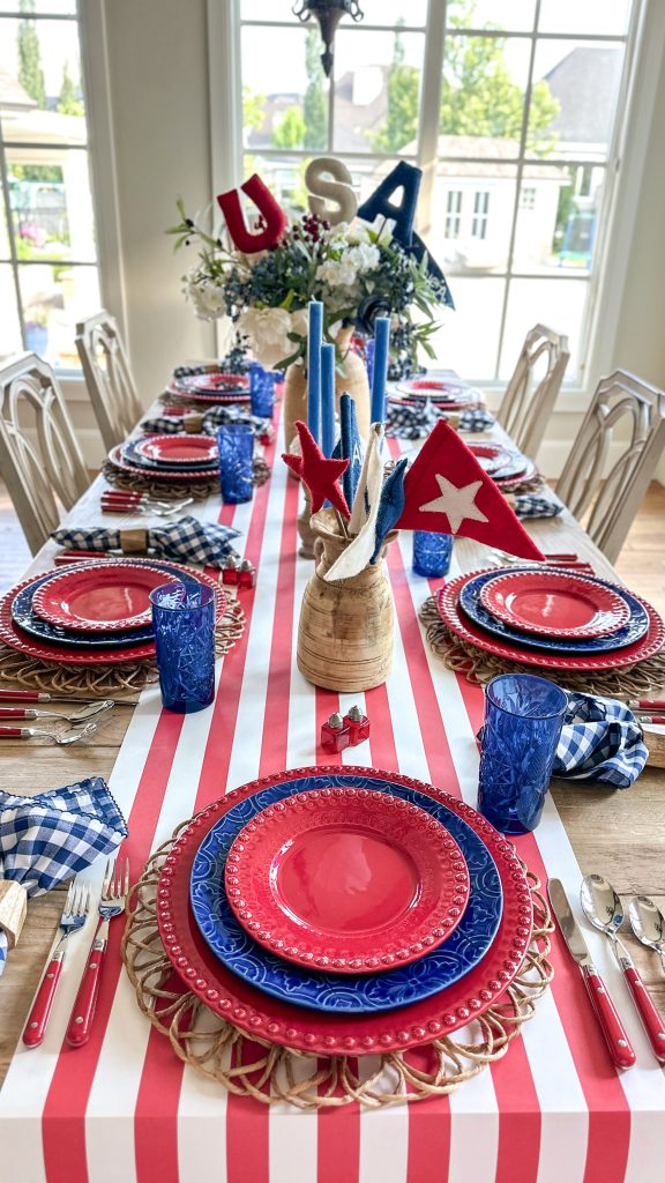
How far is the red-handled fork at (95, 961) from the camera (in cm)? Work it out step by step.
Edge pixels: (121, 860), (76, 1048)
Actual span ≈ 14.8 cm
Span in pixels = sqrt((121 - 76)^2 + (1048 - 860)^2) = 193 px
Focal length ≈ 900 px
Depth = focal length * actual span / span in pixels = 900 * 14.8 / 193 = 69.0 cm
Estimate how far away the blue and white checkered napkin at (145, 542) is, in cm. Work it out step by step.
Edge pixels: (54, 534), (236, 552)
Actual span ≈ 29.1 cm
Span in pixels = sqrt((236 - 54)^2 + (552 - 534)^2) = 183 px
Depth = focal length * actual span / span in pixels = 900 * 29.1 / 183 = 143.1 cm
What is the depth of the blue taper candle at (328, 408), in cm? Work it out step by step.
Edge pixels: (328, 344), (328, 458)
Actual span ≈ 15.7 cm
Span in pixels = 458 - 344 = 114 px
Depth = focal length * actual span / span in pixels = 900 * 15.7 / 114 = 123.9 cm
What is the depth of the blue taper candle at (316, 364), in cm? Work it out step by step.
Edge pixels: (317, 301), (313, 438)
Actual span ≈ 18.5 cm
Span in pixels = sqrt((317 - 313)^2 + (438 - 301)^2) = 137 px
Depth = focal length * actual span / span in pixels = 900 * 18.5 / 137 = 121.5 cm
